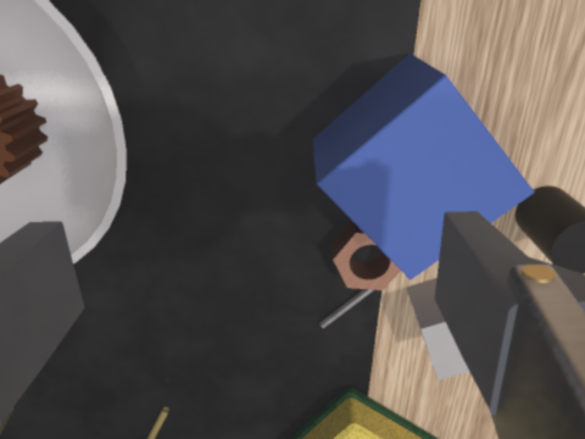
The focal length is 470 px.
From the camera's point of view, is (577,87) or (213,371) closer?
(577,87)

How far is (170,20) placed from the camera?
163 millimetres

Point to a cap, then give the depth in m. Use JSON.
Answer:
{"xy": [566, 229], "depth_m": 0.161}

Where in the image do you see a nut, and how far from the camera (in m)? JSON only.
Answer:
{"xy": [357, 270], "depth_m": 0.197}

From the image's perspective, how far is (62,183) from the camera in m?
0.184

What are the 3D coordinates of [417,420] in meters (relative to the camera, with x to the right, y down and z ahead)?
(0.066, 0.105, 0.247)

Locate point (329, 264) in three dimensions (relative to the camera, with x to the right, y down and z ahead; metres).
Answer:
(0.016, 0.019, 0.205)

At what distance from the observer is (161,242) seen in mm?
202

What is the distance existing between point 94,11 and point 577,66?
17.0 cm

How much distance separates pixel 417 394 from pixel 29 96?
21.7 centimetres

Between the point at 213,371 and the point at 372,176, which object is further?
the point at 213,371

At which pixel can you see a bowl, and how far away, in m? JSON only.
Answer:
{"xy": [71, 128], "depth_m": 0.176}

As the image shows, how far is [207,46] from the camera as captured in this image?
166 millimetres

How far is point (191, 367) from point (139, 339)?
29 millimetres

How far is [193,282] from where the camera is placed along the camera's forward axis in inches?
8.29

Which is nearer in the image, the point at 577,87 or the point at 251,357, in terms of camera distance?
the point at 577,87

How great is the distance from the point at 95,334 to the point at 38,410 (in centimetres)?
6.3

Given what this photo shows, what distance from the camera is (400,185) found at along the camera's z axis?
0.455 feet

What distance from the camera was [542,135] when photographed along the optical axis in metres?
0.178

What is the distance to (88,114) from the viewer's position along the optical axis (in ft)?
0.558

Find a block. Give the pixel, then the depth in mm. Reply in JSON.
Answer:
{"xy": [413, 164], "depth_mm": 135}
